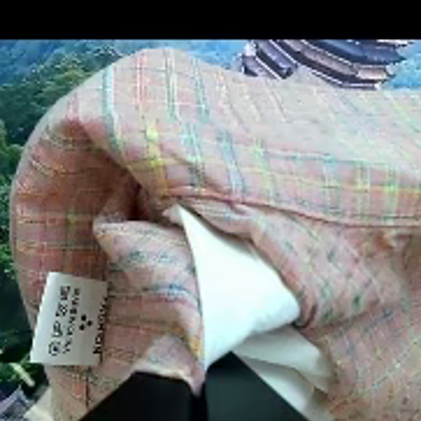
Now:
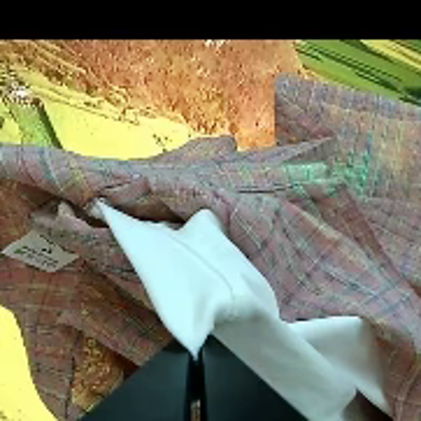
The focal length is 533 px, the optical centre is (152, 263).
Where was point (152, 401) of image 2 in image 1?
on the gripper
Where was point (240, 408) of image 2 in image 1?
on the gripper
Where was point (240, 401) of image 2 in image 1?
on the gripper
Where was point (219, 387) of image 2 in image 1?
on the gripper
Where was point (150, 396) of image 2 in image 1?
on the gripper
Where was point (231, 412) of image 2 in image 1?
on the gripper
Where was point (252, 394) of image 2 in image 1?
on the gripper
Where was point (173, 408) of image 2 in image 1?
on the gripper
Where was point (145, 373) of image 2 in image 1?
on the gripper
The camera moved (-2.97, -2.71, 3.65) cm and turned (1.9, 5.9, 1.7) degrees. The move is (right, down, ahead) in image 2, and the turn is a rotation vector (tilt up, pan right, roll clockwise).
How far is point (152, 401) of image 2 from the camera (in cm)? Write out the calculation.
Same point in image 1: it moves with the camera, so can't triangulate
Depth ~ 11.4 cm
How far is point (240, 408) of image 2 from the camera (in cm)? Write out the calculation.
Same point in image 1: it moves with the camera, so can't triangulate
Depth ~ 11.2 cm
